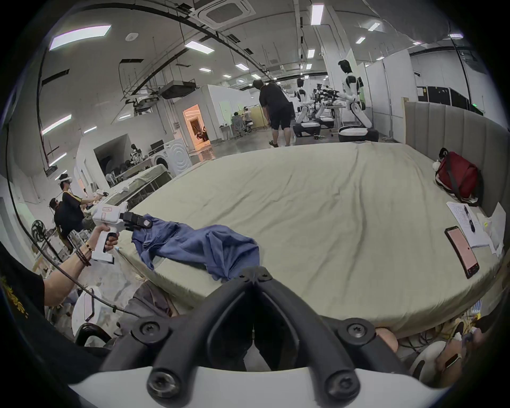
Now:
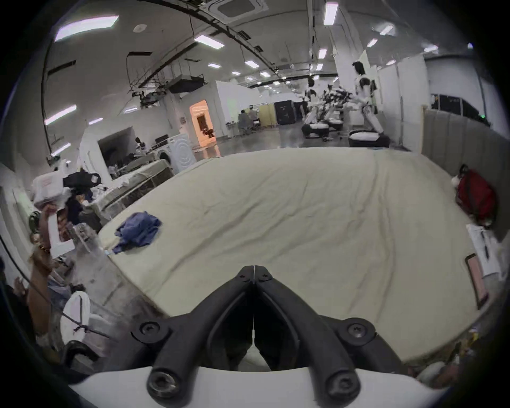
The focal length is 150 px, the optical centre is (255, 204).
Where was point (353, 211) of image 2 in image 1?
[329, 194]
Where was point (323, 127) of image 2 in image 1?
[313, 125]
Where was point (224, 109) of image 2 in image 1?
[217, 112]
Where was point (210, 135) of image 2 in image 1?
[204, 138]
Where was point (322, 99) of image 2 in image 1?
[312, 98]
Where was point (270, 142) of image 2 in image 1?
[263, 142]
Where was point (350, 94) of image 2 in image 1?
[337, 92]
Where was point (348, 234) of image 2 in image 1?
[322, 212]
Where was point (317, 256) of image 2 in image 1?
[294, 229]
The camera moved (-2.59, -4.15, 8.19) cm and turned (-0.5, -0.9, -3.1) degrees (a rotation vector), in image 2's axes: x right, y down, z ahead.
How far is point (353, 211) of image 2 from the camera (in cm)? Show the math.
In image 1: (329, 194)
Lens distortion: too large to triangulate
Depth: about 35.7 cm
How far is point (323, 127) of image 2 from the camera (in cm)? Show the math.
In image 1: (313, 125)
Lens distortion: too large to triangulate
Depth: about 309.8 cm
